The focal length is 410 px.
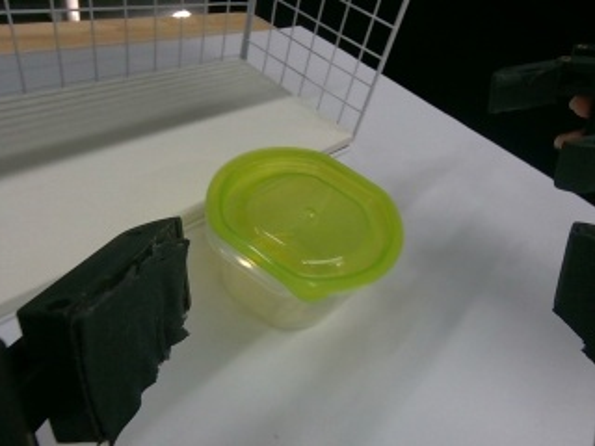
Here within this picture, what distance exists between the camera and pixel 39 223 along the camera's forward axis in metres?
0.226

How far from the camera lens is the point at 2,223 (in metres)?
0.221

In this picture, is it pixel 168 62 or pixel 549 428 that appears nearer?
pixel 549 428

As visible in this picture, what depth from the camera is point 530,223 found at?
0.378 meters

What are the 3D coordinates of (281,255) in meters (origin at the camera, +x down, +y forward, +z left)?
(0.015, 0.194, 0.007)

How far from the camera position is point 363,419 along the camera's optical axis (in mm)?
206

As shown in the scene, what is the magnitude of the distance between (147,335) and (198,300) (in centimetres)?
15.8

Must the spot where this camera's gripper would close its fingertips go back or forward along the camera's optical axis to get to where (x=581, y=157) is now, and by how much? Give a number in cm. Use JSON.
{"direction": "forward", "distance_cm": 4.0}

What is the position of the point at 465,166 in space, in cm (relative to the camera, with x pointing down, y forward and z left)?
(-6.2, 42.7, -18.5)

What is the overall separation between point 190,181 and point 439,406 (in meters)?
0.209

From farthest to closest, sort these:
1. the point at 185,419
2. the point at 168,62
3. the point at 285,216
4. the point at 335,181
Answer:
1. the point at 168,62
2. the point at 335,181
3. the point at 285,216
4. the point at 185,419

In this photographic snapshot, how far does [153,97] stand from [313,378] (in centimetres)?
25.3

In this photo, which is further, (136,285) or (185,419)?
(185,419)

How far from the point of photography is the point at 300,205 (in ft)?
0.735

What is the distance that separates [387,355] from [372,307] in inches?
1.32

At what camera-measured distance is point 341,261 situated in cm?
20.1

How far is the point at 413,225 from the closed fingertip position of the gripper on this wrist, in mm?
231

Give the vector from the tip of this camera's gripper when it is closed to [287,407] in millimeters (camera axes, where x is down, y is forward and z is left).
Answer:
(84, 89, 25)

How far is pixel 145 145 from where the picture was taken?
293 millimetres

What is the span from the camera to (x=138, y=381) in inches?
2.99

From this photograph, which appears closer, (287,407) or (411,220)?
(287,407)

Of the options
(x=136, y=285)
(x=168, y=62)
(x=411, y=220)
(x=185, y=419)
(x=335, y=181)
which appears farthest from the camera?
(x=168, y=62)

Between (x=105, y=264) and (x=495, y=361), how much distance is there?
25.3cm

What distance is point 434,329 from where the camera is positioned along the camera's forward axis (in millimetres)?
257

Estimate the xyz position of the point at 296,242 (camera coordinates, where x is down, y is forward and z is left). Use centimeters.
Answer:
(1.0, 20.4, 0.0)

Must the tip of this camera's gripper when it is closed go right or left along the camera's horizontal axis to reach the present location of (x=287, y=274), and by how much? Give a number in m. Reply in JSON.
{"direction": "left", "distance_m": 0.024}

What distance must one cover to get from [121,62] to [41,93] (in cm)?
8.8
